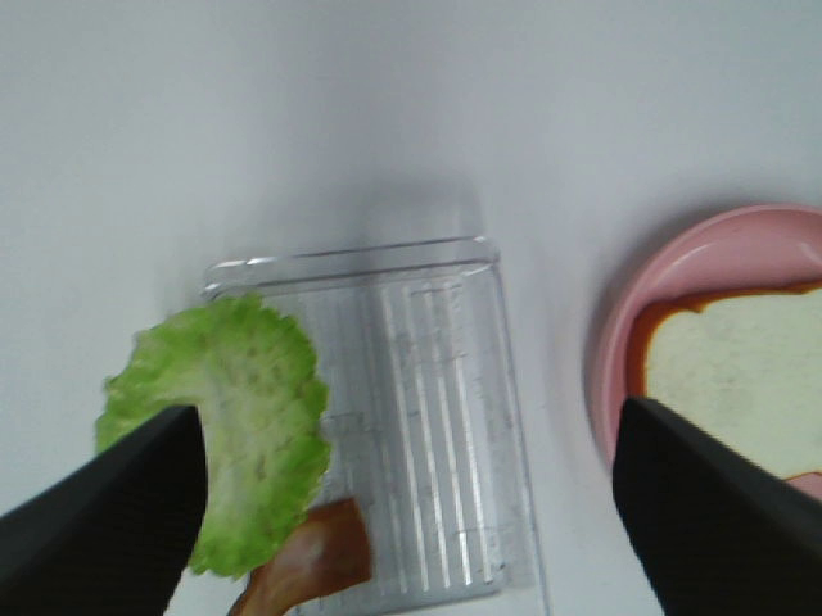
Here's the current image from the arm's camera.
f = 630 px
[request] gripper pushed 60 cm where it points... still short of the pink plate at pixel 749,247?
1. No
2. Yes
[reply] 1. No
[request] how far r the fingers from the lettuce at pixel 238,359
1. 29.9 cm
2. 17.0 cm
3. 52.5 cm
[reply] 2. 17.0 cm
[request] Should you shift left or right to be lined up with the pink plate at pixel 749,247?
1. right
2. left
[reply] 1. right
